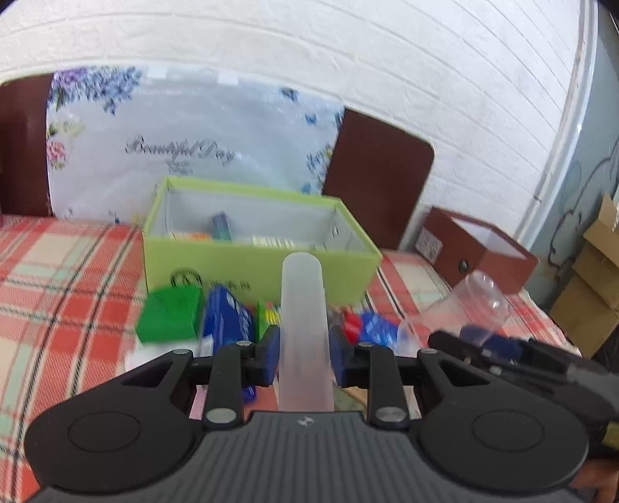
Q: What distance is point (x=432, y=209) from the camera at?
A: 56.9 centimetres
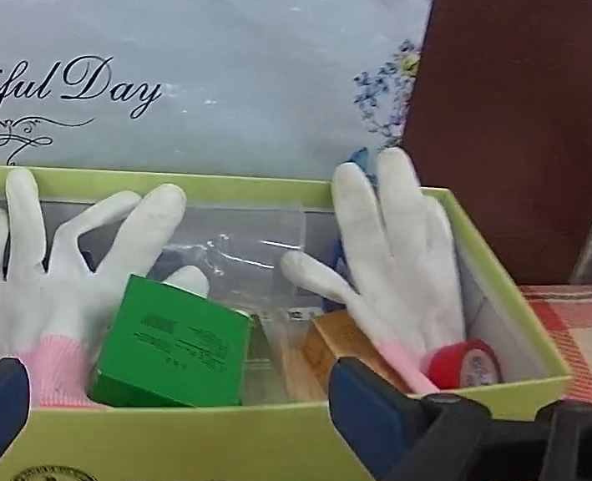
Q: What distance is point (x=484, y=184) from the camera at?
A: 43.2 centimetres
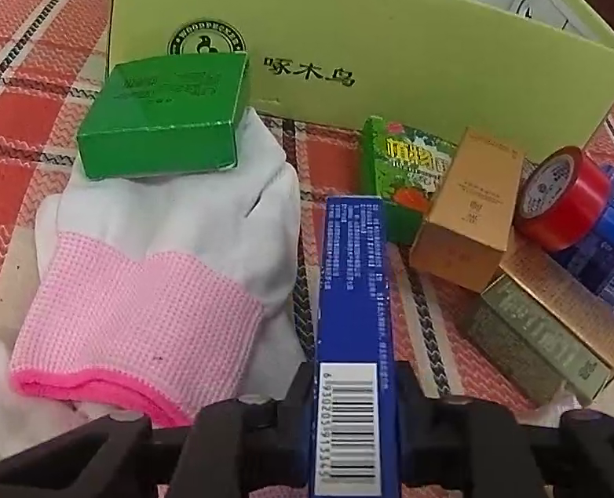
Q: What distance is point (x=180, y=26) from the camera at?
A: 24.6 centimetres
